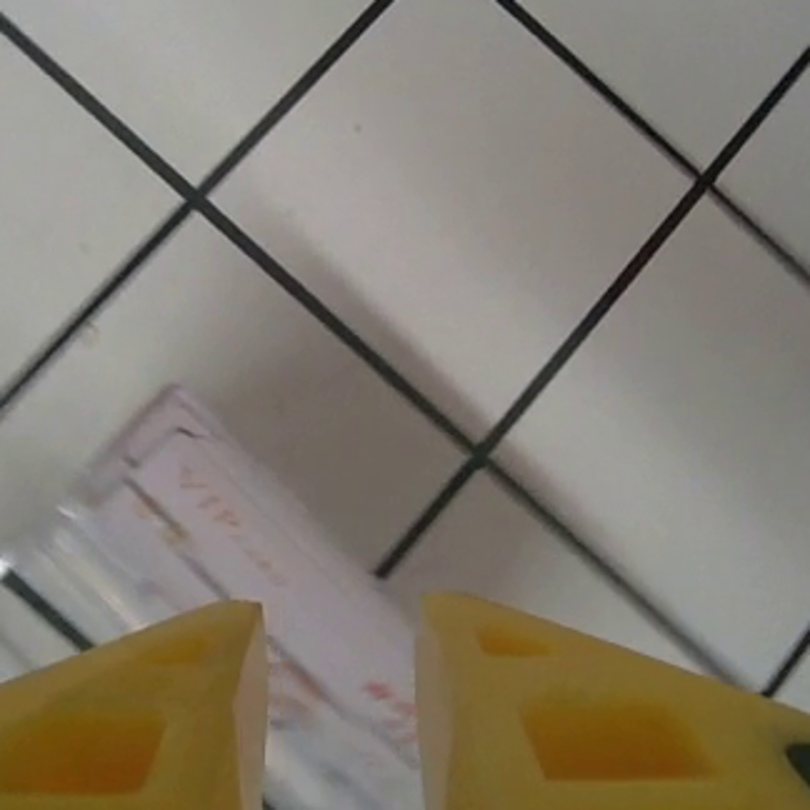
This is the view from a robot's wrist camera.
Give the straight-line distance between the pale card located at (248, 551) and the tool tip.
Right now, the pale card located at (248, 551) is 105 mm from the gripper tips.

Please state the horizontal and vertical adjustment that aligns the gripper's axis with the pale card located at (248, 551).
The in-plane displacement from the gripper axis to the pale card located at (248, 551) amounts to 16 mm left and 62 mm down.

